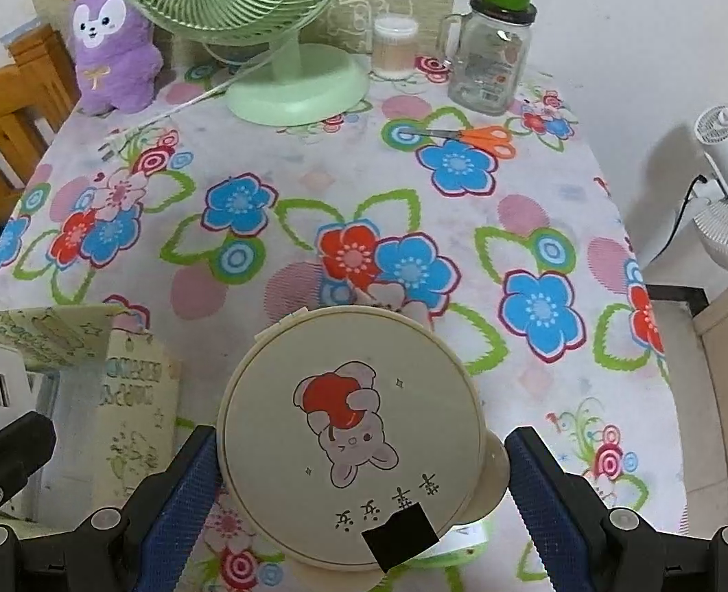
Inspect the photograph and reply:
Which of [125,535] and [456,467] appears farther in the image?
[456,467]

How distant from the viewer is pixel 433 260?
1.163ft

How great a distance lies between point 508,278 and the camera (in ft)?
1.140

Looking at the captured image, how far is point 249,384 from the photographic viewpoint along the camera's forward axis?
0.365 ft

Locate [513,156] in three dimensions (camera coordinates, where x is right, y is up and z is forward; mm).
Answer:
(162, 154, 424)

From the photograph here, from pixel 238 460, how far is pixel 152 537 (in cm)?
4.2

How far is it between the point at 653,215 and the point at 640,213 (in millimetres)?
42

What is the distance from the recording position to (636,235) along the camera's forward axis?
86.4 centimetres

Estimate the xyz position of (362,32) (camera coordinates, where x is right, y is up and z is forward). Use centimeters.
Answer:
(-0.2, 36.5, 50.4)

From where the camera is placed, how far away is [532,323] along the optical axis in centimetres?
32.7

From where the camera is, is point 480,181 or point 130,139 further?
point 130,139

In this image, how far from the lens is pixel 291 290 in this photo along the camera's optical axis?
0.338 meters

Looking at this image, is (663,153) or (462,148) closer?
(462,148)

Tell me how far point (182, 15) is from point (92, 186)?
0.224 m

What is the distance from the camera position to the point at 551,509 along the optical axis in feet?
0.247

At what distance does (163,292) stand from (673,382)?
4.521ft

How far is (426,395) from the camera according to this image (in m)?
0.112

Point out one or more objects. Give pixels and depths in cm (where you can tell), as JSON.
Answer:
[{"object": "box", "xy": [129, 394], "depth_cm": 21.3}, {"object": "cartoon bunny", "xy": [352, 435], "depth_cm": 10.8}, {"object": "purple plush", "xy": [112, 44], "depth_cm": 38.5}, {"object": "floral cloth", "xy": [300, 209], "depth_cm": 38.0}, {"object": "cotton-swab jar", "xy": [394, 47], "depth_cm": 45.0}, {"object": "glass mug jar", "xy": [489, 51]}]
